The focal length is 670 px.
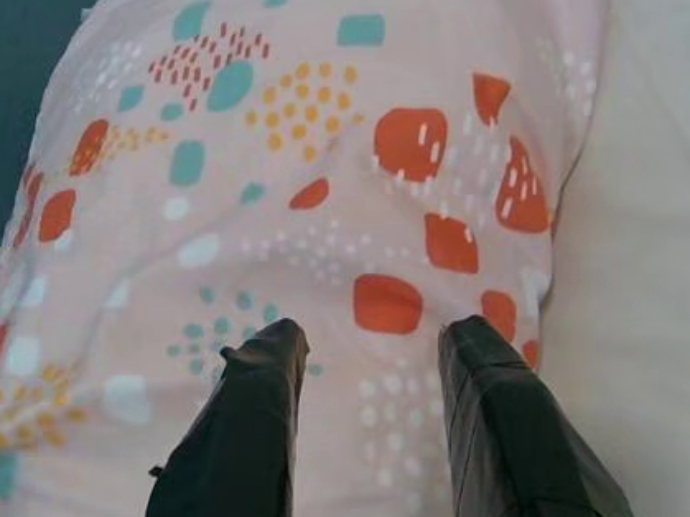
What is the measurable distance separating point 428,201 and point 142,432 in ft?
0.527

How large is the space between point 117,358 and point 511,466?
0.254m

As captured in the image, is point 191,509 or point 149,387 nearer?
point 191,509

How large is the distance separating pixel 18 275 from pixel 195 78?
0.147 metres

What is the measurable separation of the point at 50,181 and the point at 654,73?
1.106 feet

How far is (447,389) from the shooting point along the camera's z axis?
0.106 meters

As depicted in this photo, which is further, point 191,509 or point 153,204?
point 153,204

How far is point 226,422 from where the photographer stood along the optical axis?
0.076 m

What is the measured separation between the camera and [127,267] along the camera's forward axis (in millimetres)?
314

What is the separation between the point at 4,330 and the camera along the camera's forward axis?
331mm

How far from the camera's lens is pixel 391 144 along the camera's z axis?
312 mm

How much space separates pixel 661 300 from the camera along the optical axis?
1.045 ft

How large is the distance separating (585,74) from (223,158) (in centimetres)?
21.8

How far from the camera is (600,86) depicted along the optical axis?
15.15 inches

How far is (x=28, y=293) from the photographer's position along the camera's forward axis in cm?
32.7

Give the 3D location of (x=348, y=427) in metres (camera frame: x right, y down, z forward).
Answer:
(0.001, 0.068, 0.268)

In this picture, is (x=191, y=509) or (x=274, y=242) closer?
(x=191, y=509)

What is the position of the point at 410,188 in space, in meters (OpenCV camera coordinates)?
(0.029, -0.032, 0.305)

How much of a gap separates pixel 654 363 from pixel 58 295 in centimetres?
28.4

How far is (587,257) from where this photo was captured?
0.355 metres

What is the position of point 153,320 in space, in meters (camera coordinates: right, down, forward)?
(-0.088, 0.028, 0.299)
